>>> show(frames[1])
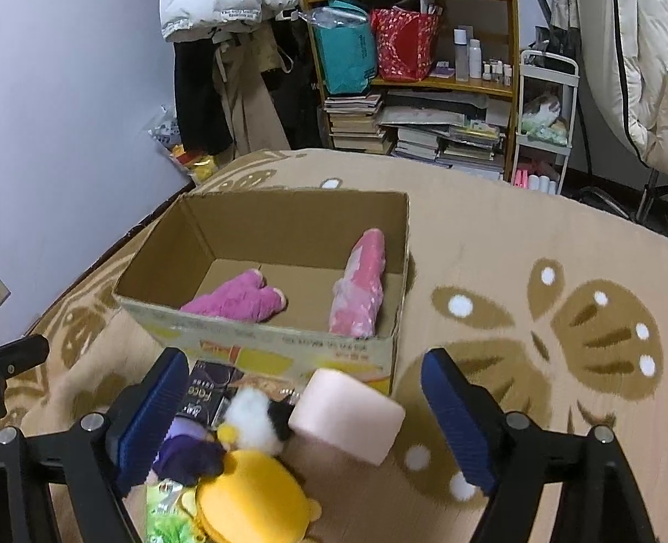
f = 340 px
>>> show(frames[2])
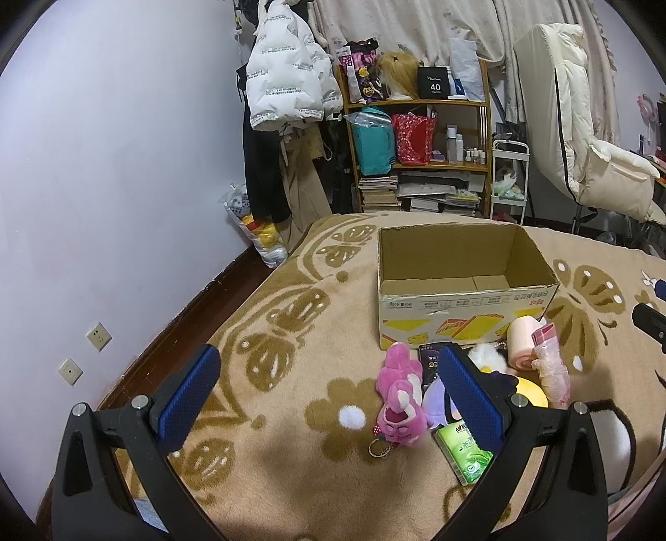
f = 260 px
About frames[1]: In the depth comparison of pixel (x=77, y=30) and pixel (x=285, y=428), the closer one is pixel (x=285, y=428).
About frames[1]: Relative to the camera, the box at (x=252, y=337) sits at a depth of 0.23 metres.
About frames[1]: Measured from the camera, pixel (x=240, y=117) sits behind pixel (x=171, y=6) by 0.51 metres.
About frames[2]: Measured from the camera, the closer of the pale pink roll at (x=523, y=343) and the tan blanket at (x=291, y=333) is the pale pink roll.
